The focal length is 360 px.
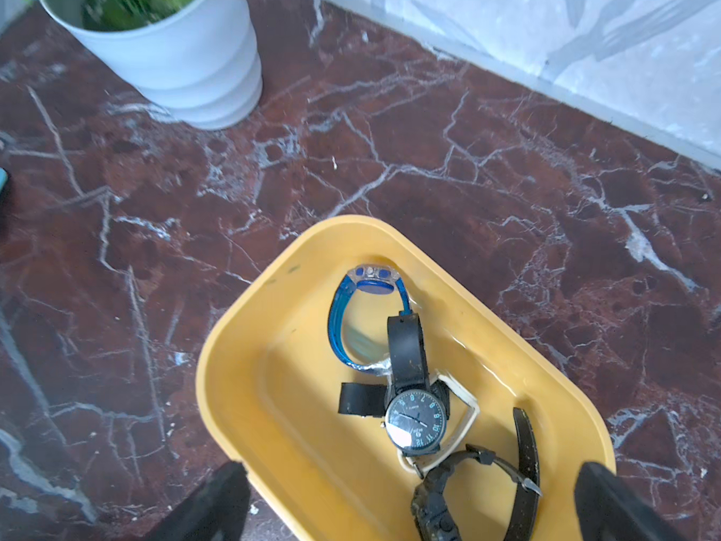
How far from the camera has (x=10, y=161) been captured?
391 mm

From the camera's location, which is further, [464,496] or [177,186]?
[177,186]

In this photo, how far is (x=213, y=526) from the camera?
0.274ft

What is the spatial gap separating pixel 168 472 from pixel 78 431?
8.0cm

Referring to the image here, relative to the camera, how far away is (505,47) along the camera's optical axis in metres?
0.36

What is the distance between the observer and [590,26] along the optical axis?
297mm

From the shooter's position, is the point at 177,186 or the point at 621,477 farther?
the point at 177,186

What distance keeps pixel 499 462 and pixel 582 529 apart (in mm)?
165

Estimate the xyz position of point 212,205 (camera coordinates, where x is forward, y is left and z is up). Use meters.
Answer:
(0.349, 0.131, 0.055)

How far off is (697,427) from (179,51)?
46.1cm

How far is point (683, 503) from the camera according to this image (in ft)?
0.76

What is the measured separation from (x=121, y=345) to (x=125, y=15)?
237mm

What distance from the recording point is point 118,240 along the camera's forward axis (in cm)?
35.2

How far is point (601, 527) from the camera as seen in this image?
76 mm

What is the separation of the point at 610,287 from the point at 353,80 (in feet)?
0.99

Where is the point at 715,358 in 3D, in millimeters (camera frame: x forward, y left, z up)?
(251, -284, -66)

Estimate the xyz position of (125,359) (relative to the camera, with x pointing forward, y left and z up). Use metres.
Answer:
(0.320, 0.186, -0.067)

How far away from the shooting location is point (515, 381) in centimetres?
25.8

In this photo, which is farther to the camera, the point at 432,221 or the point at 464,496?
the point at 432,221

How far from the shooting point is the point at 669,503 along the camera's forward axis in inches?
9.12

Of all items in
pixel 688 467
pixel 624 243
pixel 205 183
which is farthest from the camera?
pixel 205 183

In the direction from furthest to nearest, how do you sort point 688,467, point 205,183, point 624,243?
point 205,183, point 624,243, point 688,467

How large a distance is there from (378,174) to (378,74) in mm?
106
